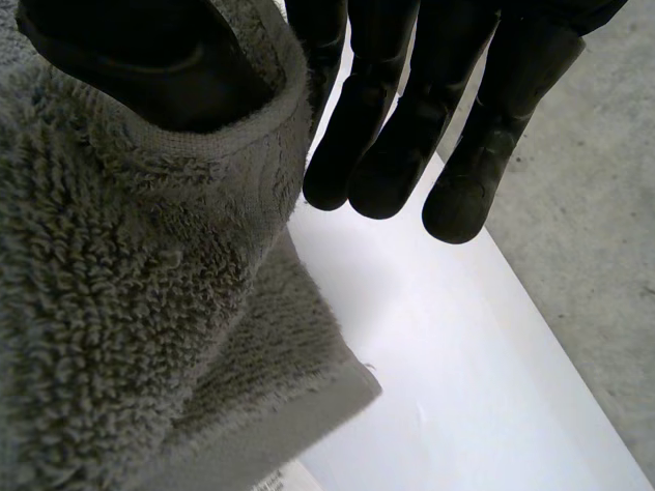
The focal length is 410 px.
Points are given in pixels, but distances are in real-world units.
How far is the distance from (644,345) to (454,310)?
24.4 centimetres

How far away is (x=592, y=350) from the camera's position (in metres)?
0.46

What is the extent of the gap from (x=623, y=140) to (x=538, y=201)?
10.4 centimetres

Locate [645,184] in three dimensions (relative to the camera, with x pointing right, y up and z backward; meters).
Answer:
(0.338, 0.064, -0.431)

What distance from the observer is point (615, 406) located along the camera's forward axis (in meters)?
0.45

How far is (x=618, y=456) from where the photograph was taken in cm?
42.9

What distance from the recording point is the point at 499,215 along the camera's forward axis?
0.52 metres

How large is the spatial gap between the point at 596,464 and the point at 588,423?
0.04 meters

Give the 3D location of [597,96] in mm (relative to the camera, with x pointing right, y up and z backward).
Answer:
(302, 166, -452)

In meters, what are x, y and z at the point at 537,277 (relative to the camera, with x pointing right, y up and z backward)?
(0.255, -0.038, -0.495)

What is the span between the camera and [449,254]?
41.1cm

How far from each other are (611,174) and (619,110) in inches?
2.73

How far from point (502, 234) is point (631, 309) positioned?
0.16 metres

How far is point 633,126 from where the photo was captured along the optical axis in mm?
434

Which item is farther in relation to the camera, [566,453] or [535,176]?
[535,176]

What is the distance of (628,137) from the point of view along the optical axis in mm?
437

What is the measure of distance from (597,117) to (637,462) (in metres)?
0.38

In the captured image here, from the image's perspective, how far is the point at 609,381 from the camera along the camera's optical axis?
456mm

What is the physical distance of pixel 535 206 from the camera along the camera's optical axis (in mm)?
493
